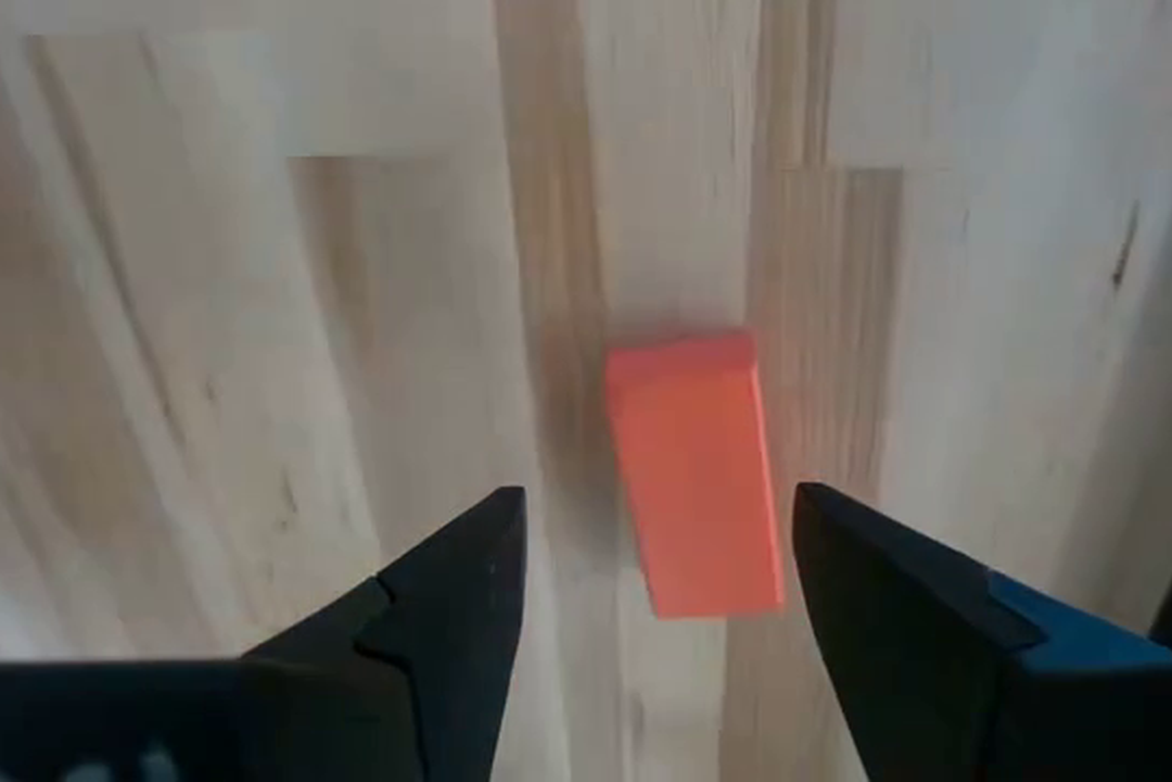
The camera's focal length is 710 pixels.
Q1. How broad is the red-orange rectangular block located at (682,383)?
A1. About 27 mm.

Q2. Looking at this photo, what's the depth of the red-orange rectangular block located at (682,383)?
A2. Depth: 131 mm.

